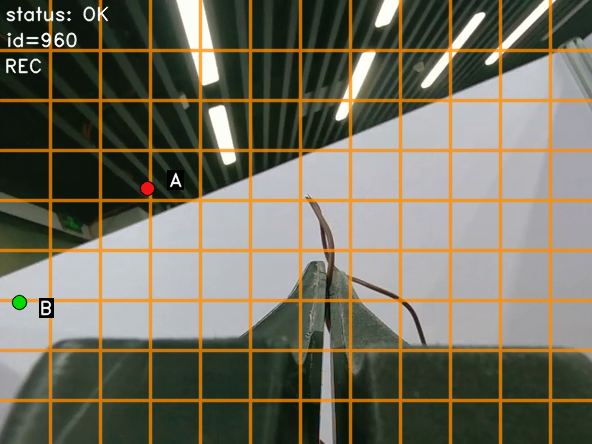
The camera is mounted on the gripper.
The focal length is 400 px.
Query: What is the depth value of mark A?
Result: 338.3 cm
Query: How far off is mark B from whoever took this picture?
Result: 62.5 cm
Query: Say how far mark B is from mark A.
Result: 289.9 cm
